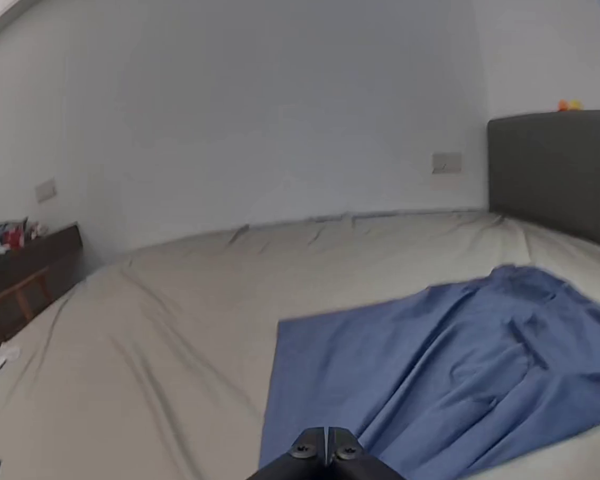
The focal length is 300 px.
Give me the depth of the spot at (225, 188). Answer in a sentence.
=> Relative to the camera, the spot at (225, 188) sits at a depth of 1420 millimetres.
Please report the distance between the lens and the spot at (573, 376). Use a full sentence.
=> The distance from the camera to the spot at (573, 376) comes out to 248 millimetres.
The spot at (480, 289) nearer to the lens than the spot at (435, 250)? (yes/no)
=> Yes
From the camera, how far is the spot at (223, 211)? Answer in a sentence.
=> The z-distance from the camera to the spot at (223, 211) is 1445 millimetres.
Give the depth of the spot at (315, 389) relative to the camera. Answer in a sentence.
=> Measured from the camera, the spot at (315, 389) is 347 millimetres away.
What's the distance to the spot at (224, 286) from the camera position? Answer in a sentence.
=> Measured from the camera, the spot at (224, 286) is 753 millimetres away.
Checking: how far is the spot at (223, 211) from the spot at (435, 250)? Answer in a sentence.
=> The segment joining the spot at (223, 211) and the spot at (435, 250) has a length of 997 millimetres.
